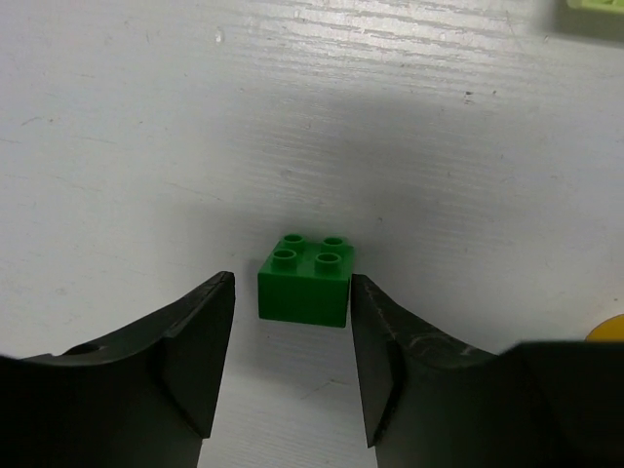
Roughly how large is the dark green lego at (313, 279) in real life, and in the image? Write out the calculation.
Actual size ≈ 3.2 cm
Opposite edges: (258, 273), (349, 283)
Size in pixels = √((349 − 258)² + (283 − 273)²) = 92 px
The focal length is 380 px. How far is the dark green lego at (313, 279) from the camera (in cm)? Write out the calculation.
Distance = focal length × actual size ÷ size in pixels = 380 × 3.2 ÷ 92 = 13.2 cm
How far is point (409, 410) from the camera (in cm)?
5.9
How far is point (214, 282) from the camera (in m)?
0.131
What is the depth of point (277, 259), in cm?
13.6
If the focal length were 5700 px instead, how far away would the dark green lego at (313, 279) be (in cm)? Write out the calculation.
Distance = focal length × actual size ÷ size in pixels = 5700 × 3.2 ÷ 92 = 198.3 cm
